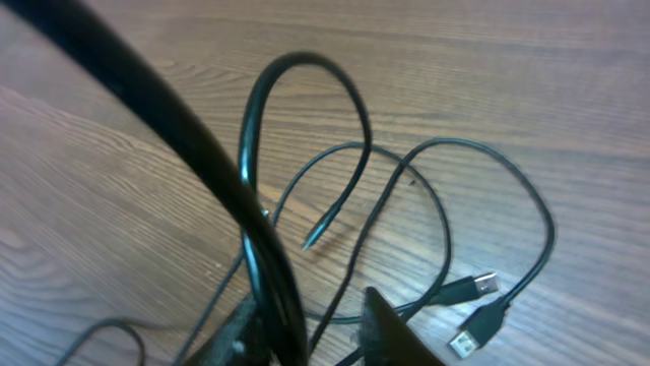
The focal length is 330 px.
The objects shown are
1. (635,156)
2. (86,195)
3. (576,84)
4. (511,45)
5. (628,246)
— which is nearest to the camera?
(628,246)

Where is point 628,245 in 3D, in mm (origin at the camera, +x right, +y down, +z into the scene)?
(199, 42, 212)

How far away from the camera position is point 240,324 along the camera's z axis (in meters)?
0.069

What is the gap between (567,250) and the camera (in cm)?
22.0

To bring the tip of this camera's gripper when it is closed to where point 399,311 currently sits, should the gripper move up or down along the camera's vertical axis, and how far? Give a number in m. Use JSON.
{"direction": "down", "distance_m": 0.057}

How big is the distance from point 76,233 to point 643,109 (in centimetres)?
53.8

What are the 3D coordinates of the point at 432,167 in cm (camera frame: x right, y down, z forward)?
(9.2, -1.2, 27.6)

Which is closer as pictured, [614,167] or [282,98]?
[614,167]

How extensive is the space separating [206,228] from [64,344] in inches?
6.49

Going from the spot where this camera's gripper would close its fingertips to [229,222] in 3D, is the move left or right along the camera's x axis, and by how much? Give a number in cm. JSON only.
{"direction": "left", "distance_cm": 8.7}

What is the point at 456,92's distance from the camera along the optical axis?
0.992 feet

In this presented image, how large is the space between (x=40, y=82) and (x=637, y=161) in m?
0.772

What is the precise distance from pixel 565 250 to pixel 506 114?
0.119 metres

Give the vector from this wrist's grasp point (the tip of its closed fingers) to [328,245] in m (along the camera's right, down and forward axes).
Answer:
(0.005, 0.018, 0.175)

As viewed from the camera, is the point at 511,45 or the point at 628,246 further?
the point at 511,45

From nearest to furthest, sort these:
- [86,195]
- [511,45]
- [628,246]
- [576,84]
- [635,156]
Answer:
[628,246], [635,156], [576,84], [511,45], [86,195]

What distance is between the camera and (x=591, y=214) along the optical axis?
22.6 centimetres

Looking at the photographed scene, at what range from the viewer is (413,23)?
357mm

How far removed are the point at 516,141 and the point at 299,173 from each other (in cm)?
18.6

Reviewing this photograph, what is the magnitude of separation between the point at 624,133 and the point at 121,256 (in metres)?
0.448

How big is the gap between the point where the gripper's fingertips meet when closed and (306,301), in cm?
17.1

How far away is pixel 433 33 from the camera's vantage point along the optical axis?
34.3cm

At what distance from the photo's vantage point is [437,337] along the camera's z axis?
0.720 ft

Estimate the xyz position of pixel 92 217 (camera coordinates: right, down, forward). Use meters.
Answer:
(-0.255, 0.040, 0.363)

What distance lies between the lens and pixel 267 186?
0.314 metres

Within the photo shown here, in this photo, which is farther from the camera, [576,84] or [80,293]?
[80,293]

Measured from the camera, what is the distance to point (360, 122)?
0.317 metres
